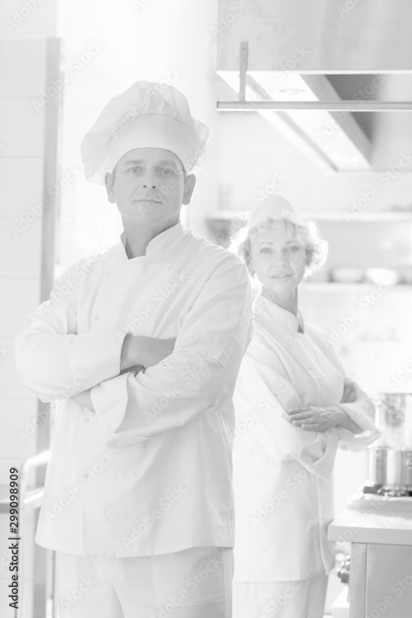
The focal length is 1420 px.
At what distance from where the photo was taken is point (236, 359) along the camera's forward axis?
2.94 metres

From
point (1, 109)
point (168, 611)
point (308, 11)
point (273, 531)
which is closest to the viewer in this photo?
point (168, 611)

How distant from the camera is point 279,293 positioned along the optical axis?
4426 millimetres

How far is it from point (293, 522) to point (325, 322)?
18.9 ft

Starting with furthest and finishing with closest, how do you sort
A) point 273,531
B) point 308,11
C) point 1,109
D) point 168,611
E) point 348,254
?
point 348,254 > point 1,109 > point 273,531 > point 308,11 > point 168,611

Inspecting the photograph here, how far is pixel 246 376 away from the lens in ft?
13.3

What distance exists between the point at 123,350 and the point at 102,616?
53 centimetres

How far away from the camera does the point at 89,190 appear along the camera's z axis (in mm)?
5604

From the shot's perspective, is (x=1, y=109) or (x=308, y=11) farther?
(x=1, y=109)

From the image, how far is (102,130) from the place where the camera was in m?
3.15

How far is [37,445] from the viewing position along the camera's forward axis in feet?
15.4

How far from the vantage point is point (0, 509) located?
13.8 ft

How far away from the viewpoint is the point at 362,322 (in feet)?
30.7

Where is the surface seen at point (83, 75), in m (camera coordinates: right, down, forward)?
(-0.46, -0.87, 5.30)

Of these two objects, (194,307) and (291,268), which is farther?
(291,268)

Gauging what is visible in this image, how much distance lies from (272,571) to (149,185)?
1260 millimetres

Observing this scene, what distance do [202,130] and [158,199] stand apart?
1.12 feet

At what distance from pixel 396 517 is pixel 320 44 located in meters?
1.13

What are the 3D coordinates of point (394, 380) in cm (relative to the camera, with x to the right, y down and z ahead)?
(123, 47, 925)

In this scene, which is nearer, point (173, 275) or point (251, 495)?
point (173, 275)

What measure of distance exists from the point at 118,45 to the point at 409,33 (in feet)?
11.0

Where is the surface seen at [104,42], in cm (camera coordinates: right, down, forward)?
(-41, -108, 575)

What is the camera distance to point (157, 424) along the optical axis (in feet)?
8.93
